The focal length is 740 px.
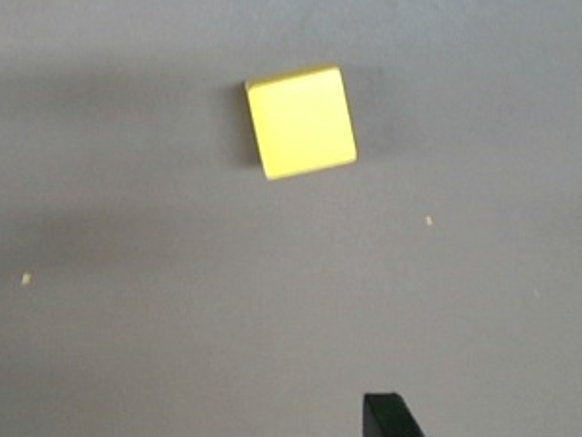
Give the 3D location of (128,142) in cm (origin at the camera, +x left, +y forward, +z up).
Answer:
(9.5, 42.4, 4.5)

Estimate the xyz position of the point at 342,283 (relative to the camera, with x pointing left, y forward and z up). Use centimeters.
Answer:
(-3.0, 46.1, -3.8)

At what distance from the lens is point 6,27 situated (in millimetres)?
398

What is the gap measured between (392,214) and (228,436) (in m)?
0.174

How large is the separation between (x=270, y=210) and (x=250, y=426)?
140 millimetres

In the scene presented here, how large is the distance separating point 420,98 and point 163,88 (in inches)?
5.86

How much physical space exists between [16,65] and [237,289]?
0.187 m

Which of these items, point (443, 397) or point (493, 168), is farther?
point (443, 397)

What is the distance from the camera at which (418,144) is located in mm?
442

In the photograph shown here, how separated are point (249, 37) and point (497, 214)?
0.594 ft

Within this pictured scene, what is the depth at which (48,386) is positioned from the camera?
0.460 meters

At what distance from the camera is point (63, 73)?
0.409 m

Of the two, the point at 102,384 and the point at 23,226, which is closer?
the point at 23,226

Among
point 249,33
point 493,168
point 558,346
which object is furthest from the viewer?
point 558,346

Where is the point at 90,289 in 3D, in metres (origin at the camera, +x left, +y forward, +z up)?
(0.123, 0.446, -0.043)

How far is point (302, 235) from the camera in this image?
0.450 meters

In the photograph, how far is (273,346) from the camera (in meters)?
0.467

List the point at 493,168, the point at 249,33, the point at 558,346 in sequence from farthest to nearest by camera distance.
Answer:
the point at 558,346
the point at 493,168
the point at 249,33

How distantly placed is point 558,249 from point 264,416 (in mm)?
206

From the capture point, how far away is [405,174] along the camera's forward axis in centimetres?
44.6

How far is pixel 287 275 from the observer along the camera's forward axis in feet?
1.496

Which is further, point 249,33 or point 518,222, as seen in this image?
point 518,222

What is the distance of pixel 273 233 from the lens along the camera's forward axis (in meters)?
0.448
